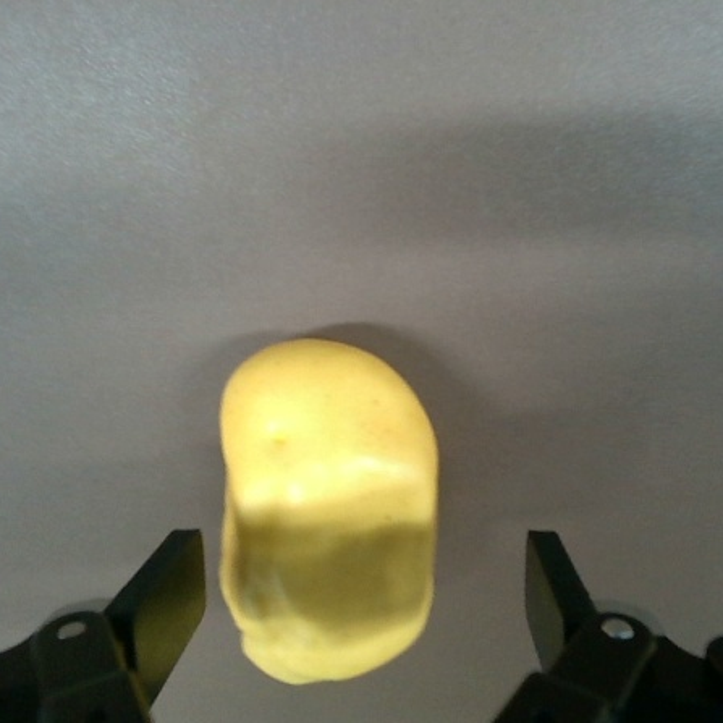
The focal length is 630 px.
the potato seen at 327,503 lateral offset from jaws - Left by 0.7cm
